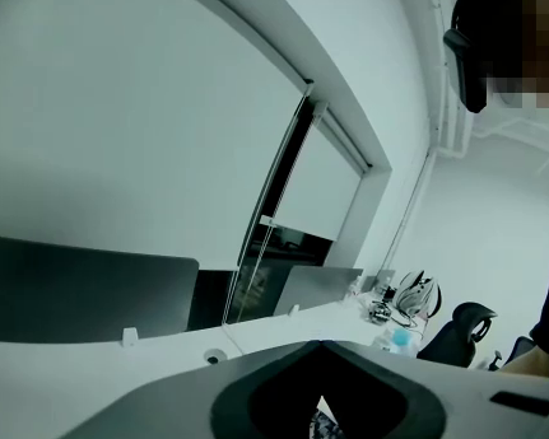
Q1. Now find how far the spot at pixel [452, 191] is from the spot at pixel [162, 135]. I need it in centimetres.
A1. 285.1 cm.

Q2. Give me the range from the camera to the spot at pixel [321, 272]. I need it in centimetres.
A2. 83.9 cm.

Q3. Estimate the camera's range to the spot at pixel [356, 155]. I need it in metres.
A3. 1.174 m.

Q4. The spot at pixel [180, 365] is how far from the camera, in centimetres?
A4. 39.4 cm.

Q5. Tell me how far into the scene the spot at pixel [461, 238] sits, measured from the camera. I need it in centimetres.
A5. 163.7 cm.

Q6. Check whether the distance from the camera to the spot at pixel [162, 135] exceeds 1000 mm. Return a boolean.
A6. False

